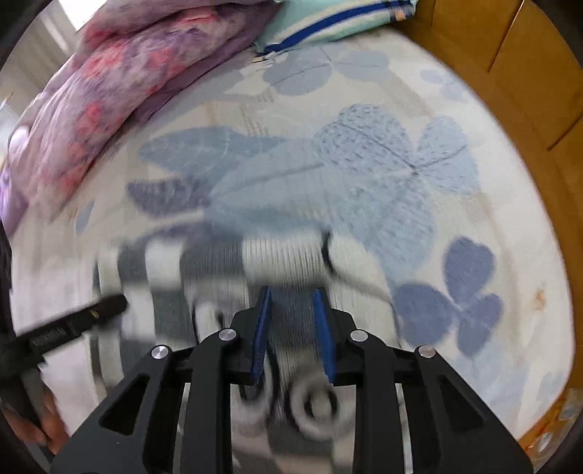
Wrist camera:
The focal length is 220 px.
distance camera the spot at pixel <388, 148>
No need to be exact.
approx. 27cm
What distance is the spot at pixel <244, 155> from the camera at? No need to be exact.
approx. 29cm
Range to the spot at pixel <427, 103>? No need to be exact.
approx. 29cm
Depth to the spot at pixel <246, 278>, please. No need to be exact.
approx. 14cm
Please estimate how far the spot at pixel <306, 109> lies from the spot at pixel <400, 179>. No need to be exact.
approx. 18cm
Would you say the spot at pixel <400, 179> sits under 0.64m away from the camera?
yes
